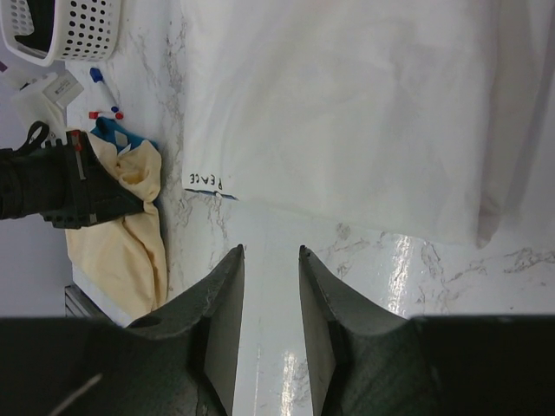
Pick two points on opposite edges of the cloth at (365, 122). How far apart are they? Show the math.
Actual size: about 25.9 cm
Endpoints: (184, 122), (528, 122)
Size in the image = 528 - 184 = 344 px
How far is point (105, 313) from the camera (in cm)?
63.0
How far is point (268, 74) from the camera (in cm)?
23.3
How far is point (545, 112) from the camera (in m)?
0.171
